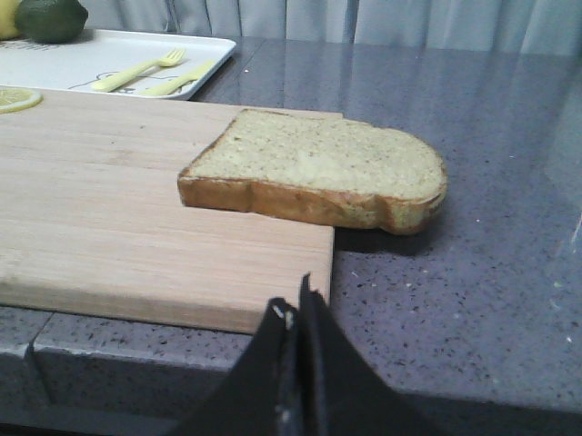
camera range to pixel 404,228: 232mm.
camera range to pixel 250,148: 274mm.
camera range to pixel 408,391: 171mm.
